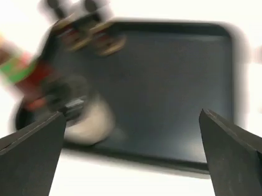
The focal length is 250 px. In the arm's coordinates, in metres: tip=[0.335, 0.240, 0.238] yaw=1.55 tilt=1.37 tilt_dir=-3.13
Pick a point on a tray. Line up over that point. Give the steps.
Tray: at (170, 76)
Going straight down, the gripper lands at: (163, 172)
Gap right in the image ~ 0.020 m
Gap up in the image ~ 0.147 m
Image right, in the arm's axes = (cos(yaw), sin(yaw)) = (cos(1.55), sin(1.55)) = (0.021, 1.000)
Image up, in the arm's axes = (-sin(yaw), cos(yaw)) = (-1.000, 0.021)
Move = gap right * image right + gap up * image up = 0.020 * (0.021, 1.000) + 0.147 * (-1.000, 0.021) = (-0.147, 0.023) m
Target = tip + move = (0.335, 0.240) + (-0.147, 0.023) = (0.188, 0.263) m
Distance to move = sqrt((-0.147)**2 + 0.023**2) = 0.149 m
Lined up to begin with (within 0.02 m)? 0.149 >= 0.02, so no
